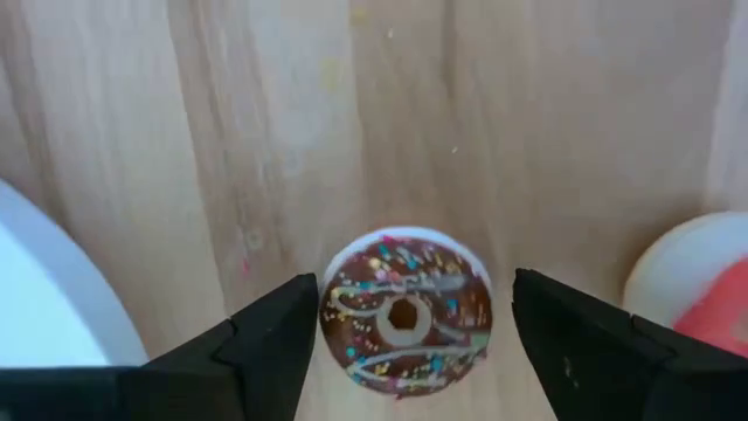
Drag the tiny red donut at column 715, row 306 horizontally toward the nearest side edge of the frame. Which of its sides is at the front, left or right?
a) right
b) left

a) right

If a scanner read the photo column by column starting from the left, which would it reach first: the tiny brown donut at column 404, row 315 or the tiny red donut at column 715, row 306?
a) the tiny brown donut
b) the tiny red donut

a) the tiny brown donut

